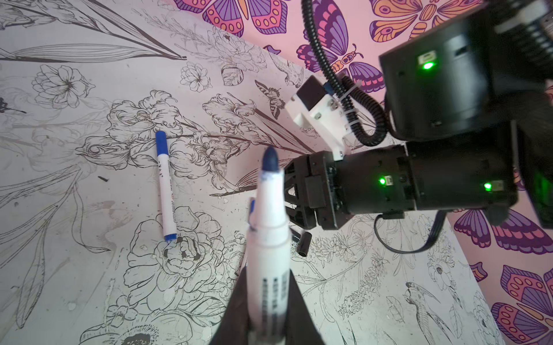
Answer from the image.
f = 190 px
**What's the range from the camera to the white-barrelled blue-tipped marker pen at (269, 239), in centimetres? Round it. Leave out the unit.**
5

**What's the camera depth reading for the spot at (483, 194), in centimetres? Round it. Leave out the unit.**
13

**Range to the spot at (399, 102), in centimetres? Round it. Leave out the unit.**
14

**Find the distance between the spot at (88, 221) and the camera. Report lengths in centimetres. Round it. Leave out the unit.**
20

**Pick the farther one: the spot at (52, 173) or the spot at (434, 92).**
spot at (52, 173)

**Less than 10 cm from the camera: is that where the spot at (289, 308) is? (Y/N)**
Y.

